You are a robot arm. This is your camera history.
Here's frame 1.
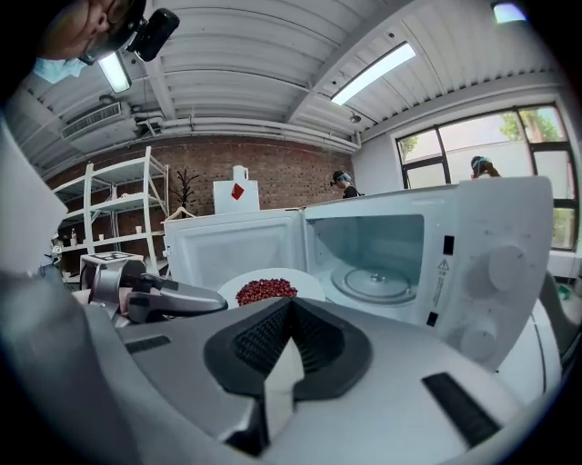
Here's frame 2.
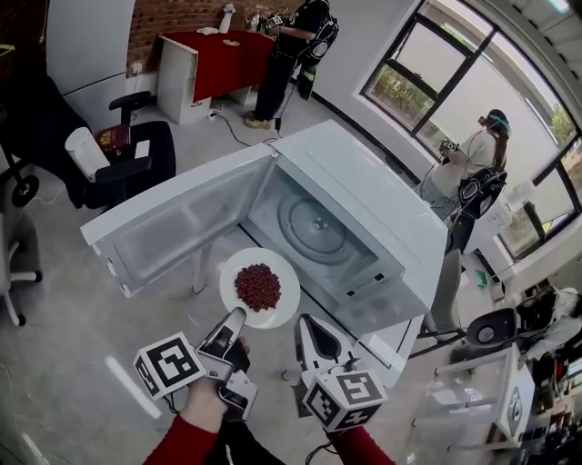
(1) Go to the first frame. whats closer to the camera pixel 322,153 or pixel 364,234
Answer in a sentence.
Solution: Pixel 364,234 sits closer.
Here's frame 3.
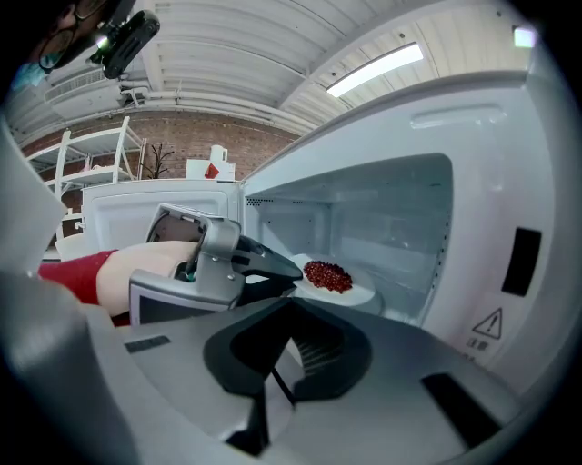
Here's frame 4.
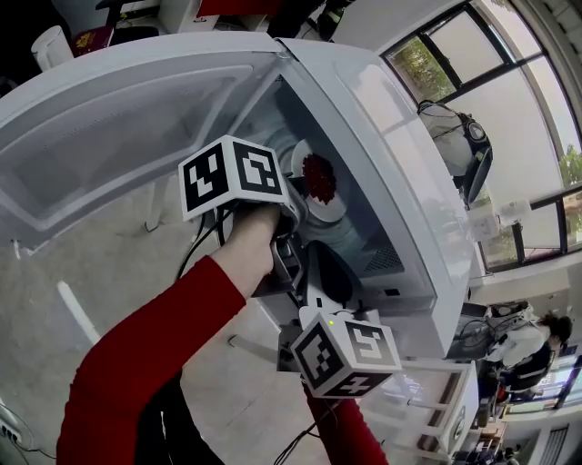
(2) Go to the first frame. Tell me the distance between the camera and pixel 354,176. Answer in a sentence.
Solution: Its depth is about 9.4 feet.
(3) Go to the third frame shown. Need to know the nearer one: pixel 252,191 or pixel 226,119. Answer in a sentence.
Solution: It's pixel 252,191.
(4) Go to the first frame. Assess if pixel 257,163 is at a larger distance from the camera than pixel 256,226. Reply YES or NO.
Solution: YES
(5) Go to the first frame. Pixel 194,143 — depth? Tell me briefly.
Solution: Somewhere near 5.3 feet.
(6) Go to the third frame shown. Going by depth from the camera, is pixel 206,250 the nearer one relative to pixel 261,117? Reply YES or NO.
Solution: YES
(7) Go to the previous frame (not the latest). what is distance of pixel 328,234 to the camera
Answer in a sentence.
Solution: Its depth is about 1.2 feet.
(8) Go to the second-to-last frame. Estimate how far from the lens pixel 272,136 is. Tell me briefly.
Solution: Roughly 6.6 feet from the viewpoint.
